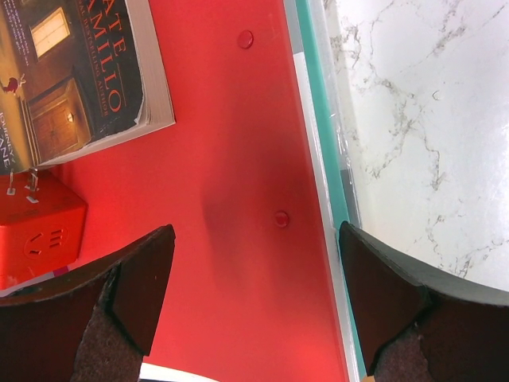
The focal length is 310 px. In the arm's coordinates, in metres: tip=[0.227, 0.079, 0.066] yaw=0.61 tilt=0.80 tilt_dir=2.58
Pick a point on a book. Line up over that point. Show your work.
Book: at (83, 83)
Where the gripper would land: (265, 224)
Error right in the picture ≈ -0.116 m
Error up in the picture ≈ 0.079 m
Picture right, in the arm's axes = (cos(yaw), sin(yaw)) = (cos(0.61), sin(0.61)) = (0.820, 0.573)
Picture up, in the arm's axes = (-sin(yaw), cos(yaw)) = (-0.573, 0.820)
Move = error right · picture right + error up · picture up = -0.116 · (0.820, 0.573) + 0.079 · (-0.573, 0.820) = (-0.140, -0.002) m
Target = tip + move = (0.227, 0.079) + (-0.140, -0.002) = (0.087, 0.077) m
Distance to move = √((-0.140)² + (-0.002)²) = 0.140 m
Lined up before the move (within 0.02 m)? 0.140 ≥ 0.02, so no
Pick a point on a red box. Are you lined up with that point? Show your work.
Red box: at (41, 232)
Where the gripper would land: (265, 224)
Error right in the picture ≈ -0.167 m
Error up in the picture ≈ -0.020 m
Picture right, in the arm's axes = (cos(yaw), sin(yaw)) = (cos(0.61), sin(0.61)) = (0.820, 0.573)
Picture up, in the arm's axes = (-sin(yaw), cos(yaw)) = (-0.573, 0.820)
Move = error right · picture right + error up · picture up = -0.167 · (0.820, 0.573) + (-0.020) · (-0.573, 0.820) = (-0.125, -0.112) m
Target = tip + move = (0.227, 0.079) + (-0.125, -0.112) = (0.102, -0.033) m
Distance to move = √((-0.125)² + (-0.112)²) = 0.168 m
Lined up (within 0.02 m)? 0.168 ≥ 0.02, so no
